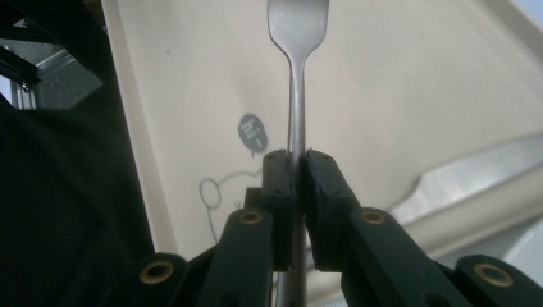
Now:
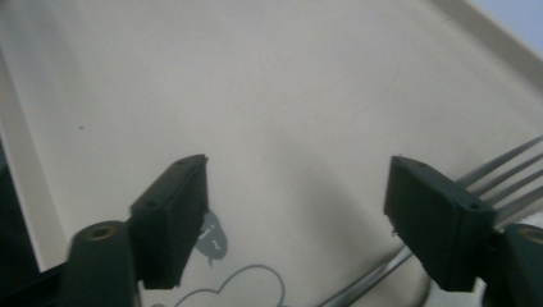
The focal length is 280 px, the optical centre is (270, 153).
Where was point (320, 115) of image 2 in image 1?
[354, 58]
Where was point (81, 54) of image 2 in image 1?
out of view
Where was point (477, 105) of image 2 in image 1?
[482, 62]
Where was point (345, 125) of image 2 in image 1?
[372, 67]
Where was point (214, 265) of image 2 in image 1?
[255, 156]
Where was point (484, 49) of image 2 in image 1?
[498, 19]
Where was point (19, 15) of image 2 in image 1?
out of view
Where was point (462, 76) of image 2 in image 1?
[476, 39]
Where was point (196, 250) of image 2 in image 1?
[243, 144]
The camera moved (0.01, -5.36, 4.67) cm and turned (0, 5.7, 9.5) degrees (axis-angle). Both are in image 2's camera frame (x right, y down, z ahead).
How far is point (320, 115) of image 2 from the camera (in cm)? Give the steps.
Match in image 1: (354, 58)
Lens distortion: small
Without the rotation = (354, 58) rotated by (0, -5.7, -9.5) degrees = (308, 50)
Disparity in y = 50 − 115 = -65 px
Pixels from centre = 50 − 153 = -103 px
Depth = (focal length × move down − pixels from centre × move ahead) ÷ disparity = (280 × (-5.36) − (-103) × 4.67) ÷ (-65) = (-1500.8 − (-481.01)) ÷ (-65) = -1019.79 ÷ (-65) = 15.7 cm
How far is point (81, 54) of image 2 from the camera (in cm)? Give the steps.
Match in image 1: out of view, so can't triangulate
Estimated depth ≈ 20.2 cm
